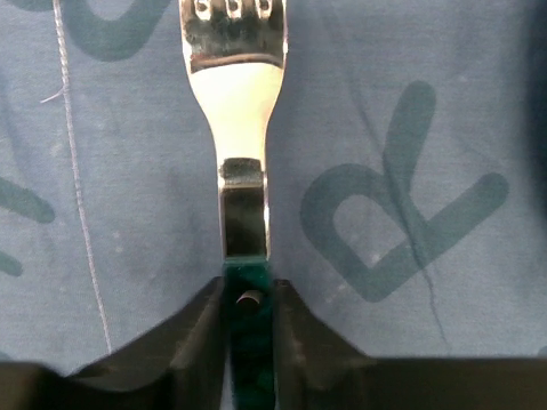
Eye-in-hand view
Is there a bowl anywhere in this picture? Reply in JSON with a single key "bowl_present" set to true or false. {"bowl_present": false}
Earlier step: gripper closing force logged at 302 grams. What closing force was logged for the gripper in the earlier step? 302 grams
I need to line up with the fork at [235, 70]. How far sideways, in inches? Tell me briefly. 0.1 inches to the left, more or less.
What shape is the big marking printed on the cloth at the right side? It looks like a rounded capital letter R, tilted on its side.
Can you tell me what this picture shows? A shiny metal utensil with a green handle sits at the dark jaws of a gripper, above a blue-grey cloth printed with darker markings.
